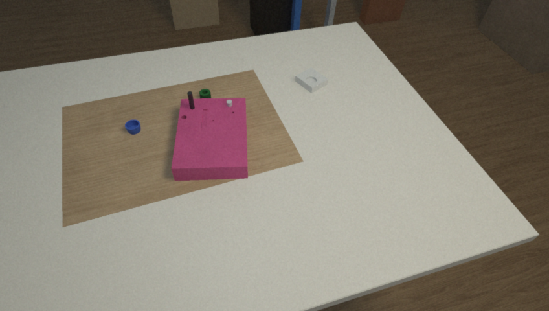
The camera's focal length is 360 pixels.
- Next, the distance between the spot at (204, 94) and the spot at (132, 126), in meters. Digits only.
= 0.195
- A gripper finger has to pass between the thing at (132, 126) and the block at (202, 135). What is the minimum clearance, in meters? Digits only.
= 0.095
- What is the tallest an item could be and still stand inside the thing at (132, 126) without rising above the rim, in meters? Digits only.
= 0.015
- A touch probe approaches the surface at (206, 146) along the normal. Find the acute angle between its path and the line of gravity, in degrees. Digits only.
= 0
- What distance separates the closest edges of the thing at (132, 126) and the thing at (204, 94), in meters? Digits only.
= 0.169
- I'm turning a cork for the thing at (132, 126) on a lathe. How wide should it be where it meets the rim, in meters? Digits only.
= 0.028
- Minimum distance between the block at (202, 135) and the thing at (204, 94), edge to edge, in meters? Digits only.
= 0.039
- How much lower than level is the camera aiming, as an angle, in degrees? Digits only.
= 50
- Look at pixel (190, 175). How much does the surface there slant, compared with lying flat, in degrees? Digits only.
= 90
